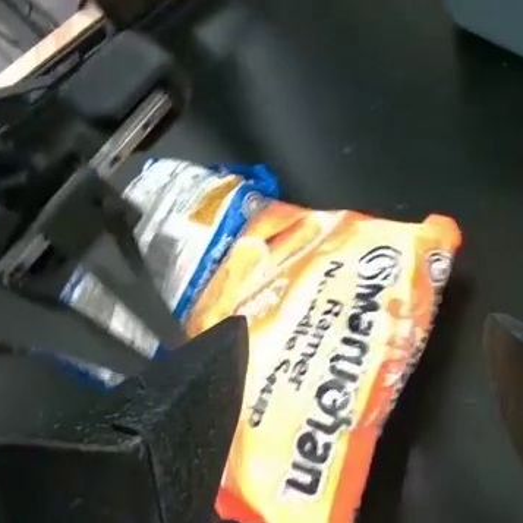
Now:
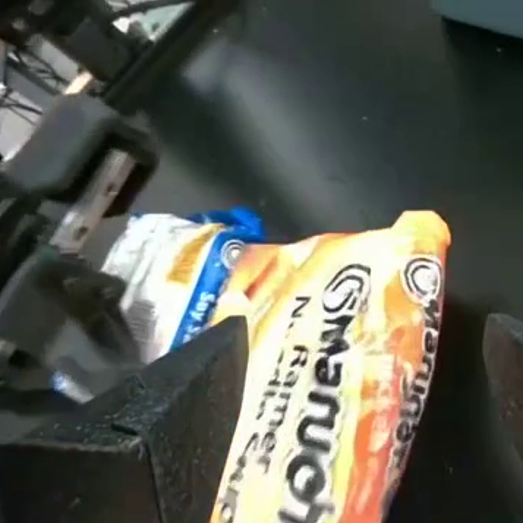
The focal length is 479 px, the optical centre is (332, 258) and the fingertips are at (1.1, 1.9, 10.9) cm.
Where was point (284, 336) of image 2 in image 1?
[317, 290]
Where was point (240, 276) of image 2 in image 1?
[262, 226]
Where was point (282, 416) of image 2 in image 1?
[314, 351]
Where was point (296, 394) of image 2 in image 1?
[329, 337]
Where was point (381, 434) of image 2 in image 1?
[392, 375]
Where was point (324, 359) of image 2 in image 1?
[358, 314]
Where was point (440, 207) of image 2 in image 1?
[440, 198]
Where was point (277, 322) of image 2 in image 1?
[309, 277]
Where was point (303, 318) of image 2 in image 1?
[337, 279]
